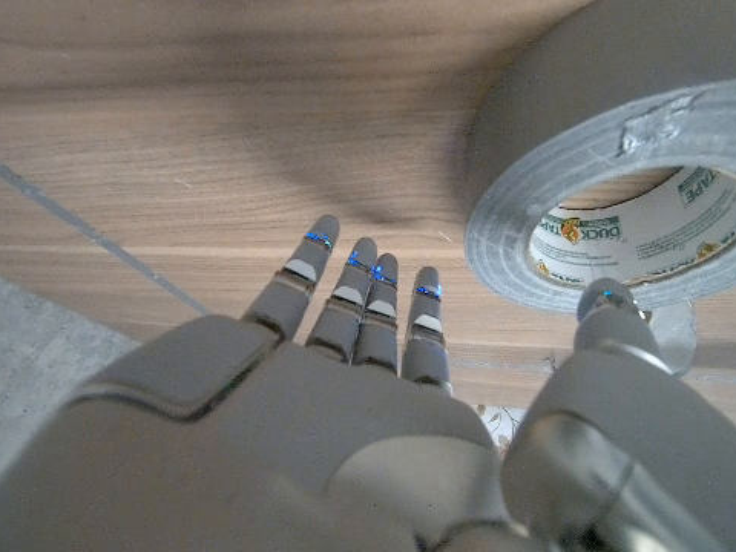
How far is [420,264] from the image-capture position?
10.28 inches

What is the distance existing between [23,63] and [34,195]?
0.123 m

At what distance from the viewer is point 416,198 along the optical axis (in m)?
0.200

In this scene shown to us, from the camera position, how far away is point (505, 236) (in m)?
0.140

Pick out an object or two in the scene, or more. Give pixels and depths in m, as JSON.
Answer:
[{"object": "roll", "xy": [666, 154], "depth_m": 0.097}]

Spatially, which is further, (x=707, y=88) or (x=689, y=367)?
(x=689, y=367)

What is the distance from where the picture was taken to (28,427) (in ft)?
1.502

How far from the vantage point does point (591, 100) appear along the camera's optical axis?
95mm

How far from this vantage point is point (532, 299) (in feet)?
0.590

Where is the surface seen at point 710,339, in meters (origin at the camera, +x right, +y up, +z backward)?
(0.326, -0.056, -0.306)

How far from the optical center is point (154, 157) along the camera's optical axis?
0.203 metres

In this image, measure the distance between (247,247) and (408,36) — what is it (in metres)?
0.192

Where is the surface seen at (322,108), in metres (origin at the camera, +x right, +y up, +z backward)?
(-0.020, 0.072, -0.160)

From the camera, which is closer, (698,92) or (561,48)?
(698,92)

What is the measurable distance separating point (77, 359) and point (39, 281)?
18.1 centimetres

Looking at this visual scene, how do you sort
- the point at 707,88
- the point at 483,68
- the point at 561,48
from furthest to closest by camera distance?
the point at 483,68 > the point at 561,48 > the point at 707,88

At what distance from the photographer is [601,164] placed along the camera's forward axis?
103mm

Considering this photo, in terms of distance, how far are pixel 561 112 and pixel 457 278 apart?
17.9 centimetres
